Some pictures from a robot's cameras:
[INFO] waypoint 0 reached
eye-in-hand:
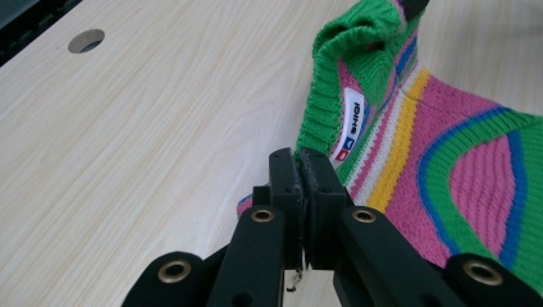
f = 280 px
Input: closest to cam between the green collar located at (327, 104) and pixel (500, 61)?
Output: the green collar located at (327, 104)
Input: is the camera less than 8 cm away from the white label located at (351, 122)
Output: no
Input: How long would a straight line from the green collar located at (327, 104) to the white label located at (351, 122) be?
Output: 1.3 cm
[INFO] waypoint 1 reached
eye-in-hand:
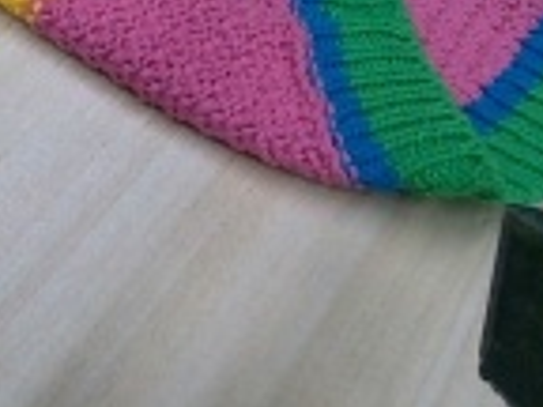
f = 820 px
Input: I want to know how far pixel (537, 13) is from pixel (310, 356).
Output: 9.0 cm
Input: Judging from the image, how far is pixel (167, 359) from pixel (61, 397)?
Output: 1.9 cm
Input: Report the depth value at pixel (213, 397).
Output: 13.5 cm
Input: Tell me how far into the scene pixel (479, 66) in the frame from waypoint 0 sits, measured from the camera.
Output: 25.7 cm
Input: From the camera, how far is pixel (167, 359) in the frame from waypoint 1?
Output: 13.6 cm
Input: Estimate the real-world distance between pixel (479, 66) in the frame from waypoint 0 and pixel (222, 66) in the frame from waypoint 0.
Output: 25.2 cm
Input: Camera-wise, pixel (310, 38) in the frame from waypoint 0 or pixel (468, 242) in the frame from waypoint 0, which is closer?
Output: pixel (468, 242) in the frame from waypoint 0
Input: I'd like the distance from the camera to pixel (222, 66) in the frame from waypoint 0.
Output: 30.2 cm
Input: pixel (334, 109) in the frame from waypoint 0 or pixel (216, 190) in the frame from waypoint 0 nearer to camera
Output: pixel (334, 109) in the frame from waypoint 0
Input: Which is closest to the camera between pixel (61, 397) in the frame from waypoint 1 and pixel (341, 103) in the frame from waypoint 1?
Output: pixel (61, 397) in the frame from waypoint 1
